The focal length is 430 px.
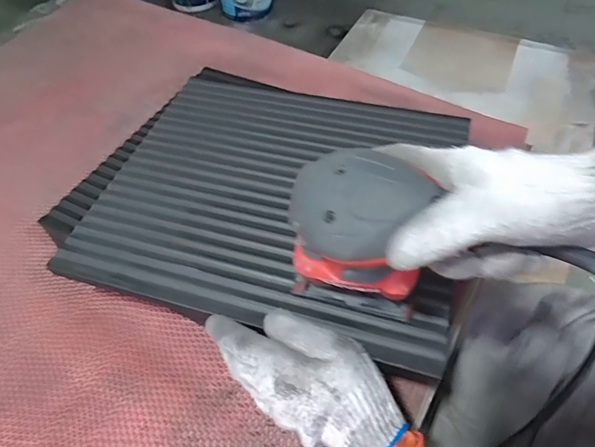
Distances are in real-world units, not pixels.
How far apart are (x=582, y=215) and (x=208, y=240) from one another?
11.99 inches

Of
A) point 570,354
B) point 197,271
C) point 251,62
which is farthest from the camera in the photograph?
point 251,62

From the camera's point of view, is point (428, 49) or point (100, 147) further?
point (428, 49)

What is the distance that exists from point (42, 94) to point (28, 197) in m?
0.229

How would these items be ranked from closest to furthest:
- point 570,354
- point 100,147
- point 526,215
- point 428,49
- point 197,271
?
point 526,215
point 197,271
point 570,354
point 100,147
point 428,49

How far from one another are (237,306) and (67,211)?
0.775 ft

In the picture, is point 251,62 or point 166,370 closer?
point 166,370

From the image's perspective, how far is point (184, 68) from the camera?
0.707m

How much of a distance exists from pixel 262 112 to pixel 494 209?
1.183ft

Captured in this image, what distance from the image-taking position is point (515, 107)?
1.502 m

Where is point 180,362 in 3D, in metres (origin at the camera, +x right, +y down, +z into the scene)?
(-0.115, 0.137, 0.425)

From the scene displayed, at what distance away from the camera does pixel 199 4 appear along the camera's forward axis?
2.074 m

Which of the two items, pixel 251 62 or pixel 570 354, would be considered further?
pixel 251 62

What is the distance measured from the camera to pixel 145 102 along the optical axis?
666 mm

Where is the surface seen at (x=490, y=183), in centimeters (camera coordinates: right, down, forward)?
(10.8, -2.3, 24.2)

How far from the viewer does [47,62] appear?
0.744m

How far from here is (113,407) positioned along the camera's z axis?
40.3 centimetres

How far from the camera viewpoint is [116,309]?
46.0 centimetres

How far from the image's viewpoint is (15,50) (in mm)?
768

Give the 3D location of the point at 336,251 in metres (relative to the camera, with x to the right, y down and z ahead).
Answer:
(0.024, 0.017, 0.269)

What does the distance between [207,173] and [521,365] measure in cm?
39.0

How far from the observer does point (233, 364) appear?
1.140 feet

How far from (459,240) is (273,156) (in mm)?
288
